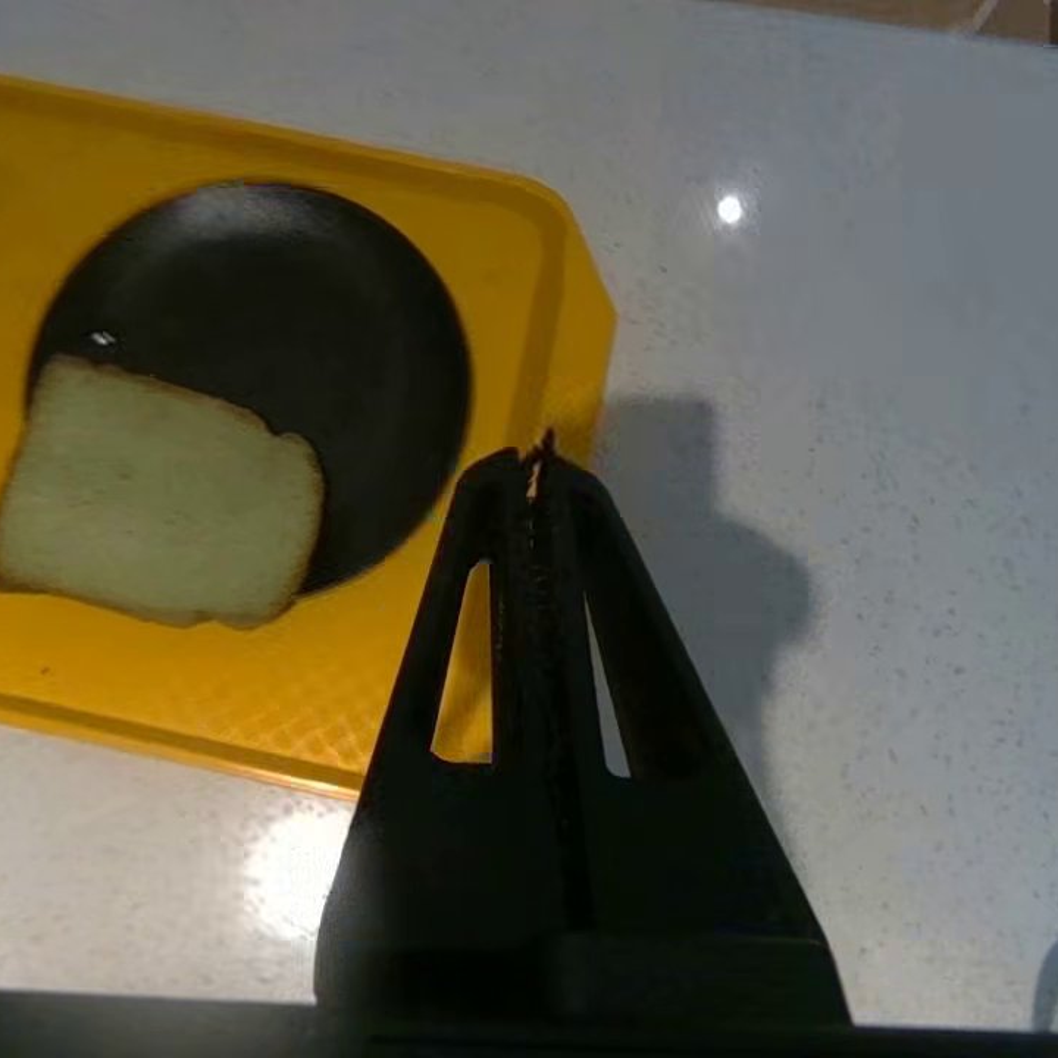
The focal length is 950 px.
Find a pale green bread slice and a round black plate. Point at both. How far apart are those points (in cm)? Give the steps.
Pale green bread slice: at (155, 501), depth ≈ 40.4 cm
Round black plate: at (284, 307), depth ≈ 43.8 cm
Offset across the image ≈ 10.3 cm
Depth offset = 43.8 - 40.4 = 3.4 cm
Distance = √(offset across the image² + depth offset²) = √(10.3² + 3.4²) = 10.8 cm
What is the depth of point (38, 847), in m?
0.412
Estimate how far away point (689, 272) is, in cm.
44.5
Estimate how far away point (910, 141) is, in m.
0.451
